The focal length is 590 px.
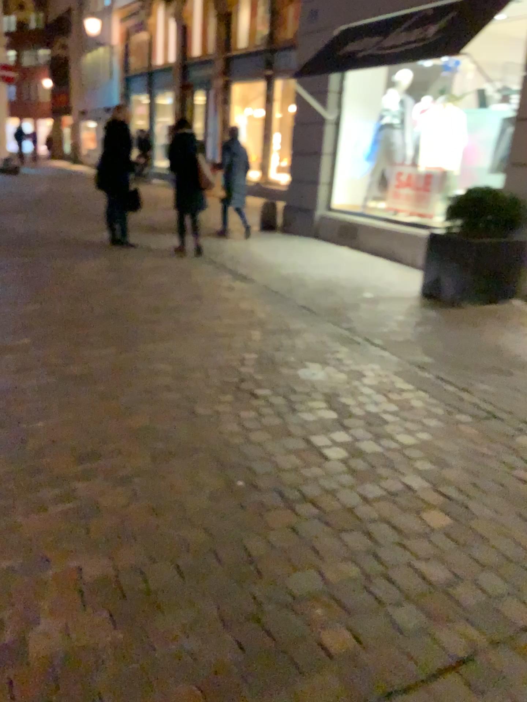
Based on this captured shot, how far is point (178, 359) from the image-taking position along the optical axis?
11.6 ft

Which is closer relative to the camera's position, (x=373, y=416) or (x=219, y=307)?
(x=373, y=416)

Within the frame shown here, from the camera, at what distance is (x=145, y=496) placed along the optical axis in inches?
85.0

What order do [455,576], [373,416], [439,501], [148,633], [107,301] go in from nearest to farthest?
[148,633] → [455,576] → [439,501] → [373,416] → [107,301]

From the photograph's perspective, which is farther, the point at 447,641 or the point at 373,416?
the point at 373,416

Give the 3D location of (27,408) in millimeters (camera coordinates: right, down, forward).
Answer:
(-1114, 310, 2805)

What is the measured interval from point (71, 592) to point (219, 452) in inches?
36.1

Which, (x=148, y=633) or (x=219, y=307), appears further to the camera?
(x=219, y=307)

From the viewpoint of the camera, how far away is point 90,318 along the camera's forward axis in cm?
419

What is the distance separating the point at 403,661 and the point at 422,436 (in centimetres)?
144

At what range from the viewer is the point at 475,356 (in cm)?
410

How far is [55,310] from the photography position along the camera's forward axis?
4.31 metres

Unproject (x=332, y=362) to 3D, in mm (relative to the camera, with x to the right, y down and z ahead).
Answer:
(443, 119, 3760)

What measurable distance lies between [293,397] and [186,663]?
1.77 m

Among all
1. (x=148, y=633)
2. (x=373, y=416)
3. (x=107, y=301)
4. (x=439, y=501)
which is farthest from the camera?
(x=107, y=301)

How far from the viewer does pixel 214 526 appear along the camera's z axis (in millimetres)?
2018

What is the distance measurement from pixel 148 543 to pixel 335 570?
0.60 m

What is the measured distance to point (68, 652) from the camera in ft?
4.96

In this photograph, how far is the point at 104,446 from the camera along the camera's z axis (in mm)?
2486

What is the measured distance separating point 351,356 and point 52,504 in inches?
90.4

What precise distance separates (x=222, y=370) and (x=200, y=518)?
1436mm

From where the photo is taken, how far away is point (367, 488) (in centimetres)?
234

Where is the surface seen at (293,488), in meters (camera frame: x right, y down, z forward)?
(0.12, 0.56, 2.29)
